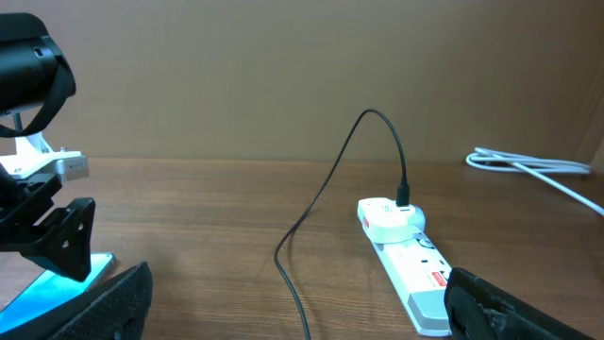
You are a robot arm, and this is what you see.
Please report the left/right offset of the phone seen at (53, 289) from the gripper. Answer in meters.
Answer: Left by 0.263 meters
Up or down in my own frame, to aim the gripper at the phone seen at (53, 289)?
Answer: Down
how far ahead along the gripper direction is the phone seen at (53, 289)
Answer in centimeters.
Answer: 16.7 centimeters
